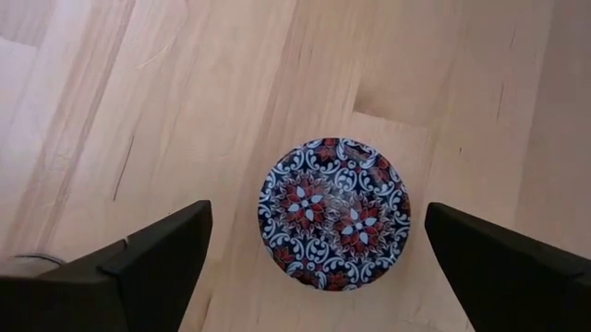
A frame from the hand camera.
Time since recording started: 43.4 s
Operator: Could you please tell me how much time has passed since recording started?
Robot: 43.4 seconds have passed since recording started.
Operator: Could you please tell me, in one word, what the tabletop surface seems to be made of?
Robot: Wood
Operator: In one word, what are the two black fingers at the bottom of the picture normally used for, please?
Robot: Gripping
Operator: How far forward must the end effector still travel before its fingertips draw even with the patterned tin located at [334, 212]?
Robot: 0.4 inches.
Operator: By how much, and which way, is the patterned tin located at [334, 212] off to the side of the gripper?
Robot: Right 0.2 inches.
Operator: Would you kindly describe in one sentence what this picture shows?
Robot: A round object with a dark blue, white and red floral pattern sits on a wooden surface between two black gripper fingers.
